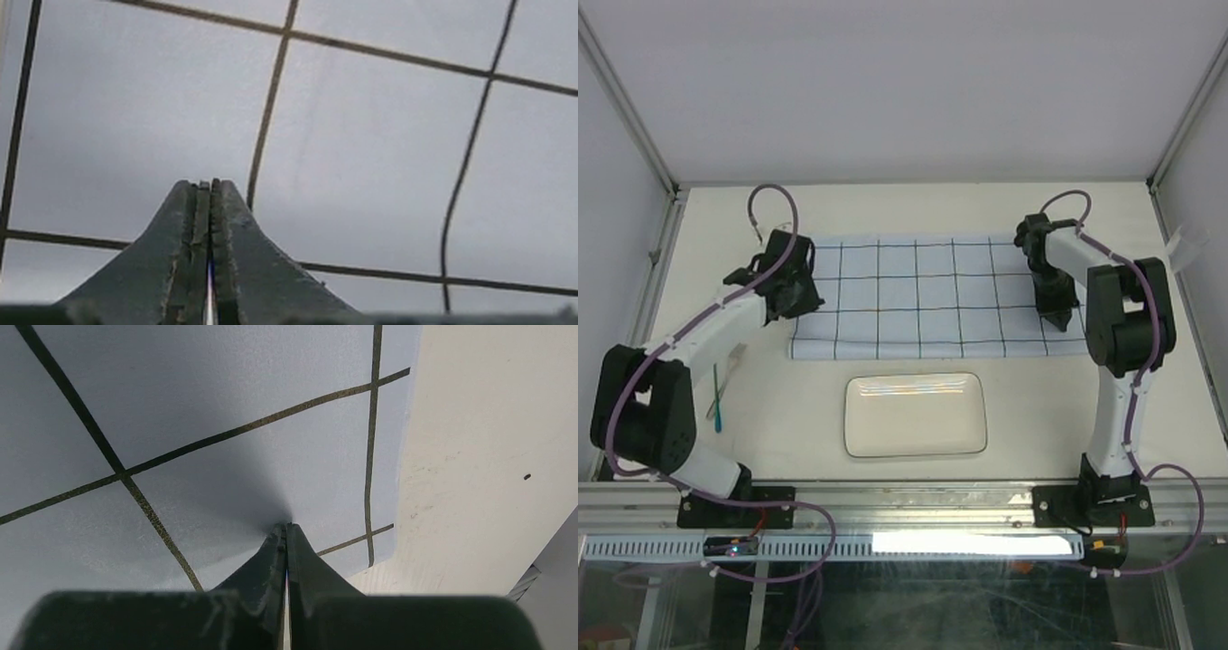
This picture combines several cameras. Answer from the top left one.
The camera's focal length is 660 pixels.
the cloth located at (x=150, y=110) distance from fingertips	7.8cm
